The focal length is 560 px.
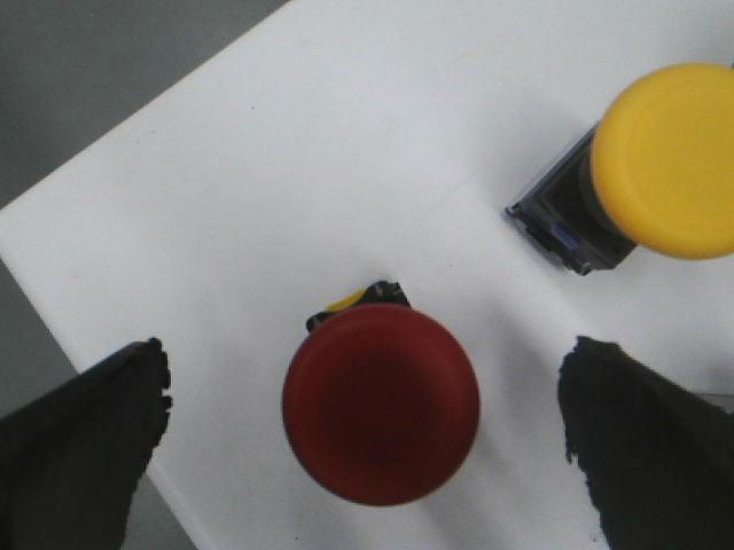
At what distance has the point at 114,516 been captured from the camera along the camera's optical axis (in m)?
0.090

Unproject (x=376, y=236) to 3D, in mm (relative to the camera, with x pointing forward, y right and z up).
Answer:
(185, 3, 4)

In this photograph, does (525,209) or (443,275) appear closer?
(525,209)

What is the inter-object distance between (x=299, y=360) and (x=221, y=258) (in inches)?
3.37

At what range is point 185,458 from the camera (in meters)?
0.183

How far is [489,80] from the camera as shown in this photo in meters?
0.186

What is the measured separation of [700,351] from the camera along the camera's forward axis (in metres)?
0.180

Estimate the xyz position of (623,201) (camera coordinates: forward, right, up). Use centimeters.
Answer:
(10.8, 4.9, 0.9)

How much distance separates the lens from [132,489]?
3.77 inches

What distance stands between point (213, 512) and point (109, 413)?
110mm

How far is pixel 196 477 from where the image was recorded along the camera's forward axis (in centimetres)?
18.3

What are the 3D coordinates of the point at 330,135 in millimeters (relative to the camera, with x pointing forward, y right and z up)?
(187, -12, 38)

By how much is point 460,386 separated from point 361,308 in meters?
0.024

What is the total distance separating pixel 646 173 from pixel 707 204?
12mm

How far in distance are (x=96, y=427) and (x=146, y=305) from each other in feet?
0.345

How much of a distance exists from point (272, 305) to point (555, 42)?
127mm

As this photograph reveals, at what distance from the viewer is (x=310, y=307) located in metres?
0.184

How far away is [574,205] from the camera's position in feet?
0.468

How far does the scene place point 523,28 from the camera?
0.186 meters

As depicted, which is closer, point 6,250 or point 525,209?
point 525,209

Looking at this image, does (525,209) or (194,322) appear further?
(194,322)
